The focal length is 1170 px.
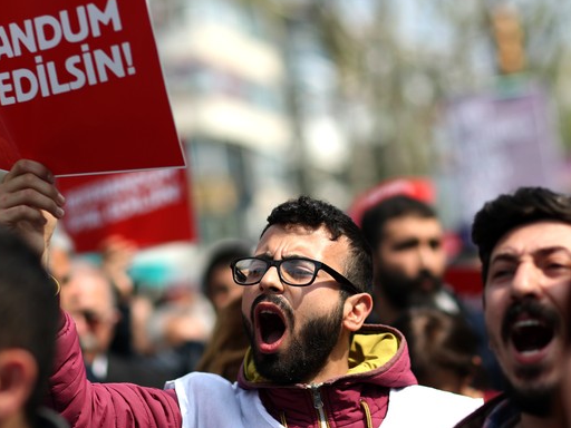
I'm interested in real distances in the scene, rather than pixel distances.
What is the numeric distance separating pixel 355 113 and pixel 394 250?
1766 cm

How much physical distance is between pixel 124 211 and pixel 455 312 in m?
3.30

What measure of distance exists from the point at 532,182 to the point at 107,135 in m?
6.97

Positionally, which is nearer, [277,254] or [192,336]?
[277,254]

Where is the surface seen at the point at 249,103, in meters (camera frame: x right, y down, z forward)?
(-1.64, -5.05, 53.30)

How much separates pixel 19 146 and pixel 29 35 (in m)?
0.30

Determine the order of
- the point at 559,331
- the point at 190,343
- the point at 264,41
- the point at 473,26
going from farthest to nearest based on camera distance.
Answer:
1. the point at 264,41
2. the point at 473,26
3. the point at 190,343
4. the point at 559,331

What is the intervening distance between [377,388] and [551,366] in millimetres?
845

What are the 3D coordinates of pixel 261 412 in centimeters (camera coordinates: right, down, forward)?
(-7, 58, 339)

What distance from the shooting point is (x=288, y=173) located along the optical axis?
2167 inches

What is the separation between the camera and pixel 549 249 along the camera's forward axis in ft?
9.56

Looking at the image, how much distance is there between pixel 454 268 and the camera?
7.46 metres

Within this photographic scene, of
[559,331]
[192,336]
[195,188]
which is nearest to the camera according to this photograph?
[559,331]

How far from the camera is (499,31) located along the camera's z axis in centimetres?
1384

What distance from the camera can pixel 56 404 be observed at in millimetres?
3021

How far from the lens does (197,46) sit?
48507mm

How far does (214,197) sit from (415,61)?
26.3 m

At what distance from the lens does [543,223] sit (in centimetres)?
298

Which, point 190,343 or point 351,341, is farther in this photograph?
point 190,343

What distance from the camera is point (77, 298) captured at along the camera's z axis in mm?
5748

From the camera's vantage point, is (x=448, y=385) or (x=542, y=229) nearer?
(x=542, y=229)

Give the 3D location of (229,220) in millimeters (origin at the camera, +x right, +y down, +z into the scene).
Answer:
(-2279, 250, 47420)

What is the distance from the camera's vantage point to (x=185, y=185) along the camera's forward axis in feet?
25.9
